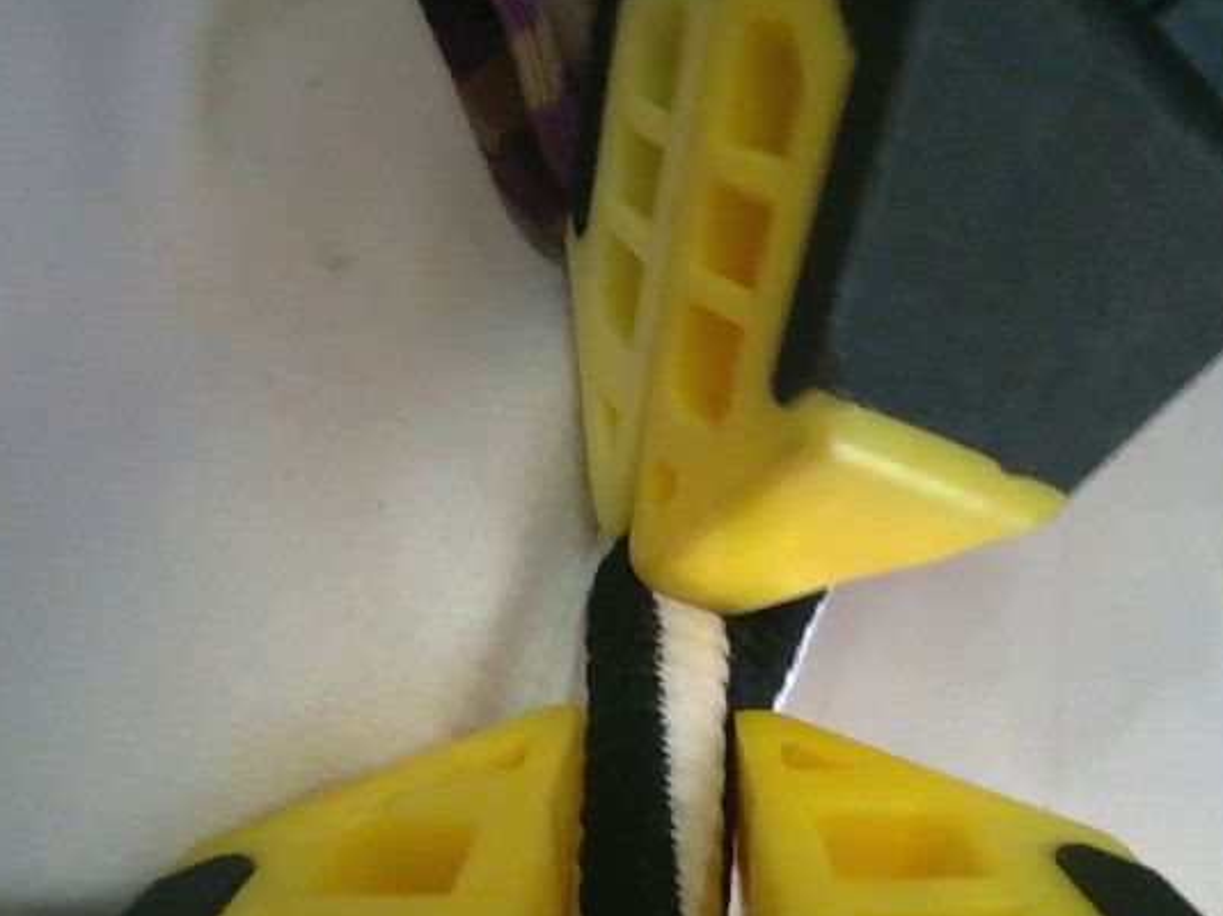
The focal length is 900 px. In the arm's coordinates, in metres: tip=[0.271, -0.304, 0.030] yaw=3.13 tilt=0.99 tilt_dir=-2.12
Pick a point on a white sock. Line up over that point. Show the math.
White sock: at (695, 759)
Where the gripper would land: (650, 759)
Error right in the picture ≈ -0.004 m
Error up in the picture ≈ 0.000 m
Picture right, in the arm's axes = (cos(yaw), sin(yaw)) = (cos(3.13), sin(3.13)) = (-1.000, 0.012)
Picture up, in the arm's axes = (-sin(yaw), cos(yaw)) = (-0.012, -1.000)
Move = error right × picture right + error up × picture up = -0.004 × (-1.000, 0.012) + 0.000 × (-0.012, -1.000) = (0.004, 0.000) m
New position = tip + move = (0.271, -0.304) + (0.004, 0.000) = (0.275, -0.304) m
Distance to move = √(0.004² + 0.000²) = 0.004 m
Lined up before the move (within 0.02 m)? 0.004 < 0.02, so yes
